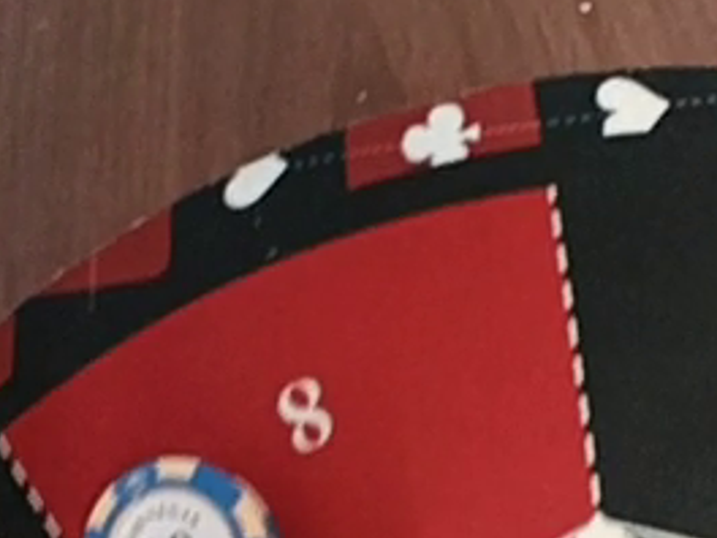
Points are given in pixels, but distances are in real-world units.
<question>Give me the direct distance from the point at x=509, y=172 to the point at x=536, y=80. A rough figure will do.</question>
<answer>1 inch</answer>
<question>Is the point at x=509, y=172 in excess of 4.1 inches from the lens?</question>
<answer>yes</answer>
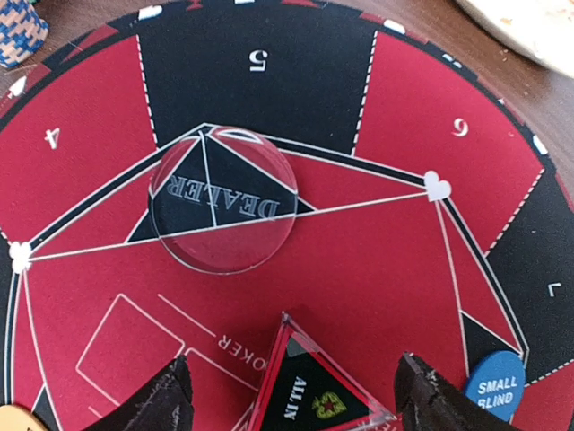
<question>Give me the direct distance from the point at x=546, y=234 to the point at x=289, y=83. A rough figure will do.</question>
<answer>7 inches</answer>
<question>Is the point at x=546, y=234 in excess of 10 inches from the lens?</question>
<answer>no</answer>
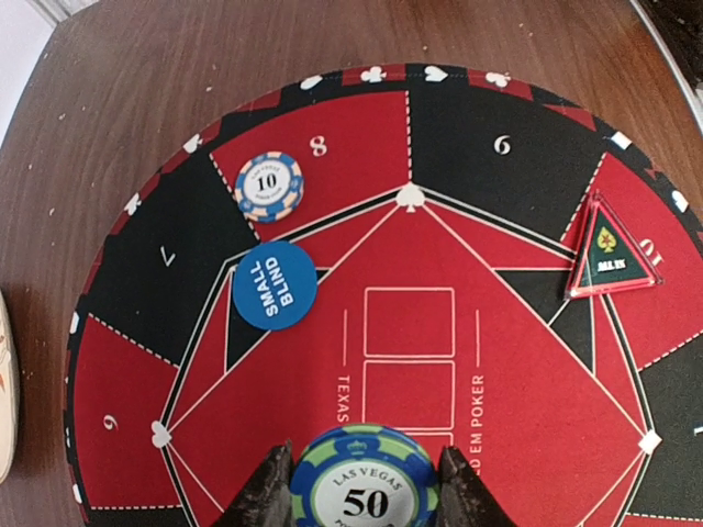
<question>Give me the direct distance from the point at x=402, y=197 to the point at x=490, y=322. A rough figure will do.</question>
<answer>3 inches</answer>
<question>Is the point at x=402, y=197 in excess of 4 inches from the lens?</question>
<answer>yes</answer>
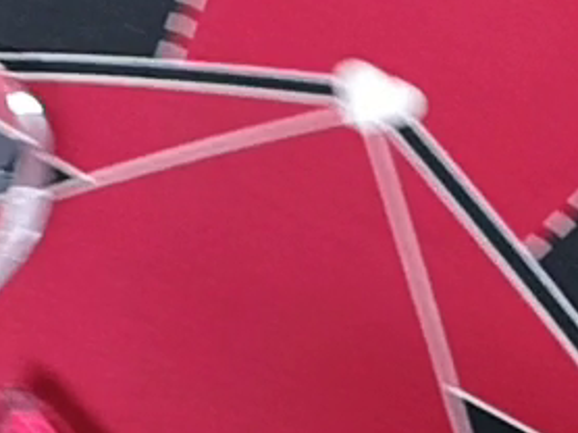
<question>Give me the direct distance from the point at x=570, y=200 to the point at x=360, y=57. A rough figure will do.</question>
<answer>2 inches</answer>
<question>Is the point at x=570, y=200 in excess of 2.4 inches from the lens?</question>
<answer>yes</answer>
